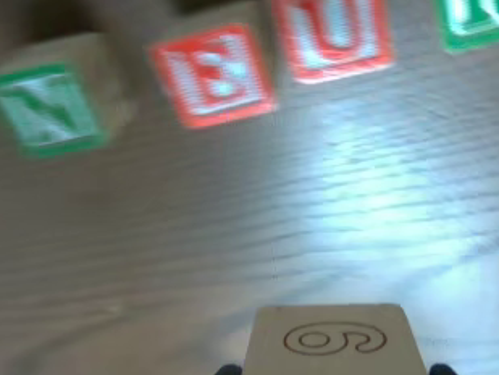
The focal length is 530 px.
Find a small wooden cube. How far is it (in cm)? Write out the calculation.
Location: (55, 88)
Edges: (6, 122), (118, 72)
Size in the image = √((118 − 6)² + (122 − 72)²) = 123 px
Actual size ≈ 4.1 cm
Depth = focal length × actual size / size in the image = 530 × 4.1 / 123 = 17.7 cm
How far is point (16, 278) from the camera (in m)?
0.249
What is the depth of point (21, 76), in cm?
16.1
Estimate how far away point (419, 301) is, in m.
0.256
